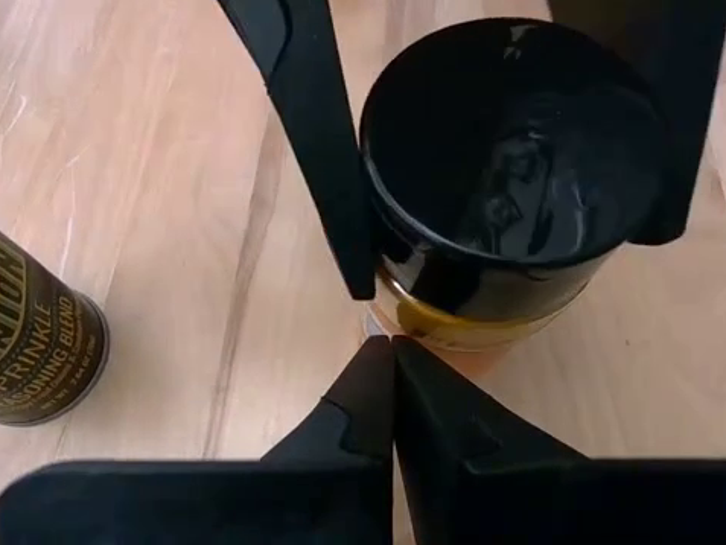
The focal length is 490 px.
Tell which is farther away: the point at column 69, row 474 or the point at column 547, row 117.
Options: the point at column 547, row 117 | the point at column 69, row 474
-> the point at column 547, row 117
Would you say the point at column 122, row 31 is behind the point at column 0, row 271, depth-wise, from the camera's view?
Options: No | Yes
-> Yes
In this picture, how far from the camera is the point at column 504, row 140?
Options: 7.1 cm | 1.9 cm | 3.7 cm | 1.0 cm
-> 7.1 cm
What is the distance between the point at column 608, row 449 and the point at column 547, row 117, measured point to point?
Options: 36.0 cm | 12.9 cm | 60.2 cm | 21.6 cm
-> 12.9 cm
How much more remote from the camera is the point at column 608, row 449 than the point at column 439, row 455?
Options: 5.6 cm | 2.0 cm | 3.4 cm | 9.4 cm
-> 9.4 cm
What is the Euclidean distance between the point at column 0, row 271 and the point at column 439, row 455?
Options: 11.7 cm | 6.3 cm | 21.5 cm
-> 11.7 cm
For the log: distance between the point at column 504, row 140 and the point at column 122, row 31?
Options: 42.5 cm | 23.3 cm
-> 23.3 cm
